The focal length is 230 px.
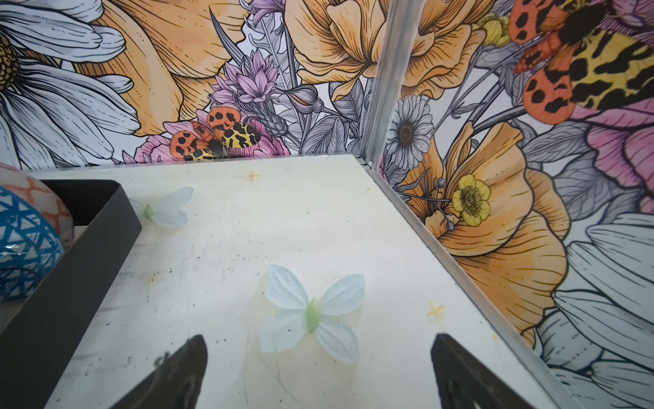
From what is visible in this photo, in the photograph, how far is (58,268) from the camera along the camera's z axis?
0.145m

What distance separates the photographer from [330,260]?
0.855ft

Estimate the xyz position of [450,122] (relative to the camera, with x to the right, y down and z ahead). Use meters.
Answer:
(0.186, -0.126, 0.326)

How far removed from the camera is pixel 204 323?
197mm

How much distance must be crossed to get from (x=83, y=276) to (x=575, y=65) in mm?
431

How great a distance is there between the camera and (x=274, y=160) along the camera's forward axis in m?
0.409

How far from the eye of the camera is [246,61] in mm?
354

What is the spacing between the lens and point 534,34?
227 mm

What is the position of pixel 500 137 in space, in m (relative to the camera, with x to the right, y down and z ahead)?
(0.210, -0.087, 0.267)

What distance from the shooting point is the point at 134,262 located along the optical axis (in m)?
0.233

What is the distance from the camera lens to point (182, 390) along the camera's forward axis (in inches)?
2.98

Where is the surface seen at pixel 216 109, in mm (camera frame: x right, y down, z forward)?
(-174, -168, 381)

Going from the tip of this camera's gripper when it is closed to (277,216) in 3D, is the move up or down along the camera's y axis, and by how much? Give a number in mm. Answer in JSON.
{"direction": "up", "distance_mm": 51}

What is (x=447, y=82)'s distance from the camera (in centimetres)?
32.5

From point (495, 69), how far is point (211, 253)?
377 millimetres

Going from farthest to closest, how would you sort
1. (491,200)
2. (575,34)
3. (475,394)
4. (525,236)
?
(491,200) > (525,236) > (575,34) > (475,394)

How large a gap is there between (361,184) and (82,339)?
1.147 ft

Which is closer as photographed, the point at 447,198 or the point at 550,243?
the point at 550,243

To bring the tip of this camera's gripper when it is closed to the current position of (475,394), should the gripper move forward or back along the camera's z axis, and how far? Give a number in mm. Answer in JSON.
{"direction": "back", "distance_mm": 27}

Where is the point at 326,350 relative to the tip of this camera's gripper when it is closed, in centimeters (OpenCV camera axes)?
(0.6, 5.4, 9.7)

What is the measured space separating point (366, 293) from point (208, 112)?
363 mm

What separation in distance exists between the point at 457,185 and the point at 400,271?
162 millimetres

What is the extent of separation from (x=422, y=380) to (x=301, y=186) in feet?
0.878

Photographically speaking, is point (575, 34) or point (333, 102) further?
point (333, 102)

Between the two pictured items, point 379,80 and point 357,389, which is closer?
point 357,389

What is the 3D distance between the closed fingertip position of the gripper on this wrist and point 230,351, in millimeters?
125

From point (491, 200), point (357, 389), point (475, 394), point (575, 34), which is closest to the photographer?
point (475, 394)
